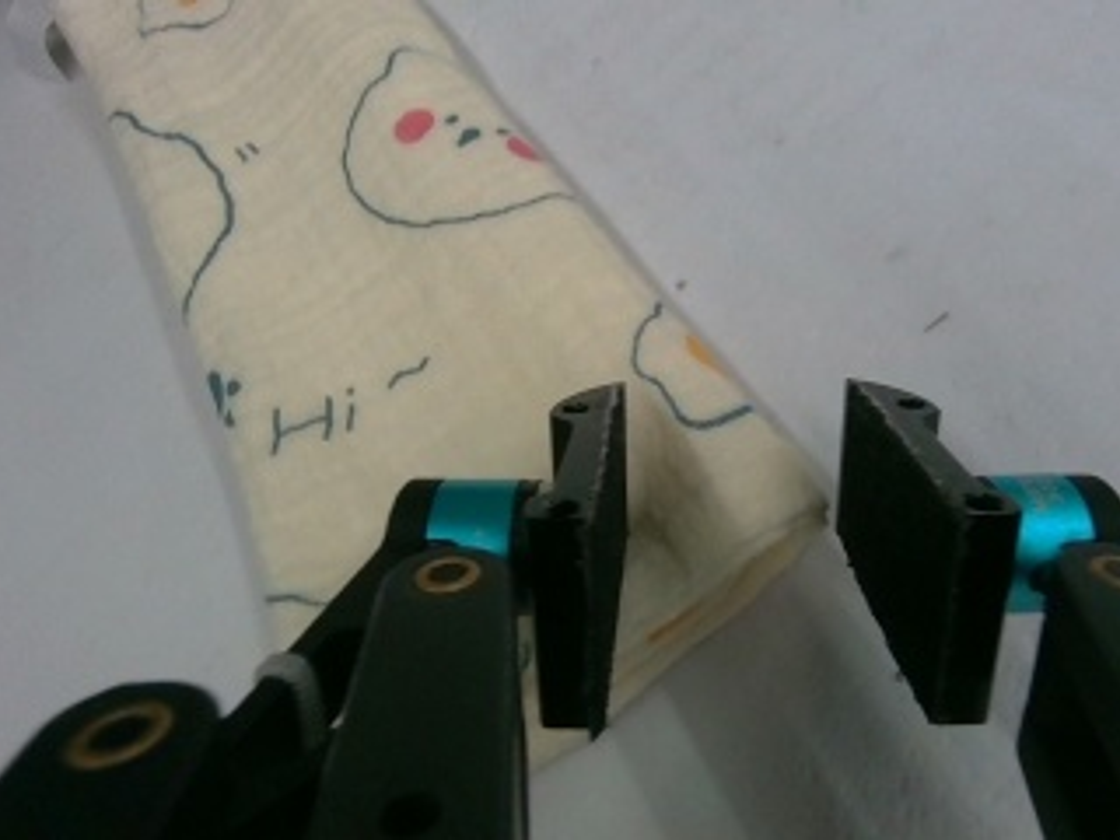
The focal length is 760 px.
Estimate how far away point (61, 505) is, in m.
0.157
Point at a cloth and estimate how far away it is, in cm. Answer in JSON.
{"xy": [407, 292], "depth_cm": 12.5}
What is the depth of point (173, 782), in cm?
4.8
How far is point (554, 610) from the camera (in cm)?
6.9
